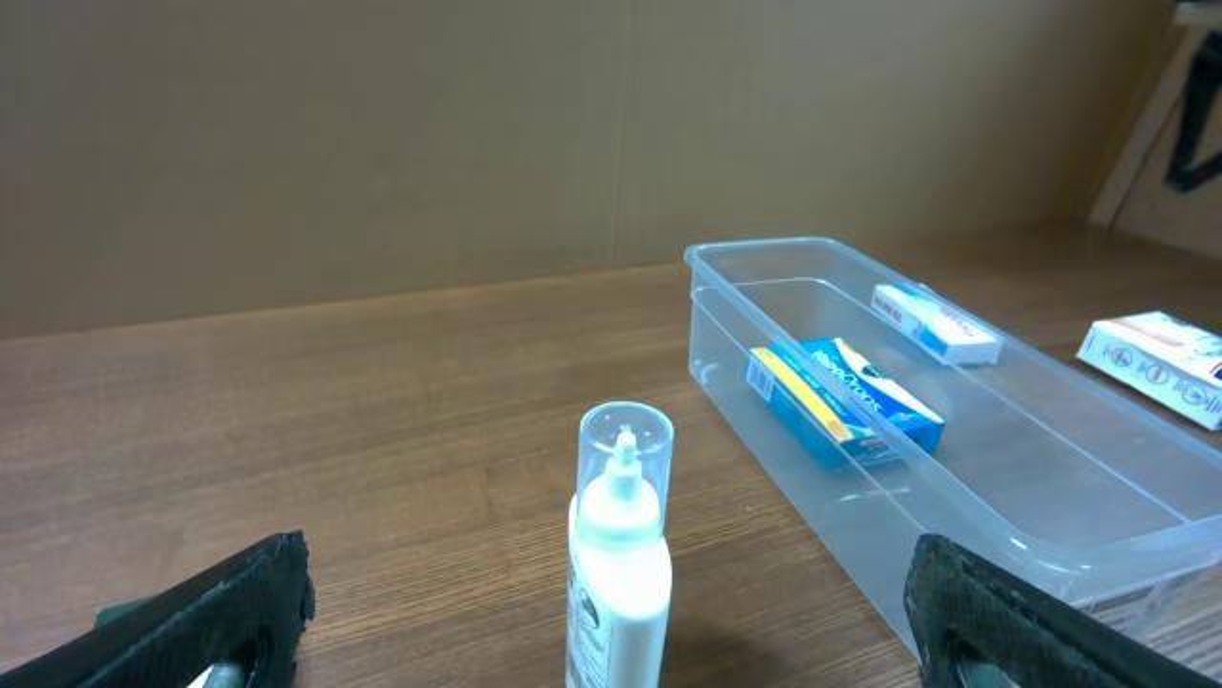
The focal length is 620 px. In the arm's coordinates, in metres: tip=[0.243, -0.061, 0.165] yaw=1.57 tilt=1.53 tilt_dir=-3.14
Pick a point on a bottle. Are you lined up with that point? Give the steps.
Bottle: at (625, 438)
Where the gripper would land if lowered vertically: below the picture
Gap right in the picture ≈ 0.006 m
Gap up in the picture ≈ 0.086 m
Picture right, in the arm's axes = (cos(yaw), sin(yaw)) = (cos(1.57), sin(1.57)) = (0.001, 1.000)
Picture up, in the arm's axes = (-sin(yaw), cos(yaw)) = (-1.000, 0.001)
Move = gap right × picture right + gap up × picture up = 0.006 × (0.001, 1.000) + 0.086 × (-1.000, 0.001) = (-0.086, 0.006) m
New position = tip + move = (0.243, -0.061) + (-0.086, 0.006) = (0.157, -0.055) m
Distance to move = √((-0.086)² + 0.006²) = 0.086 m
Lined up (within 0.02 m)? 0.086 ≥ 0.02, so no
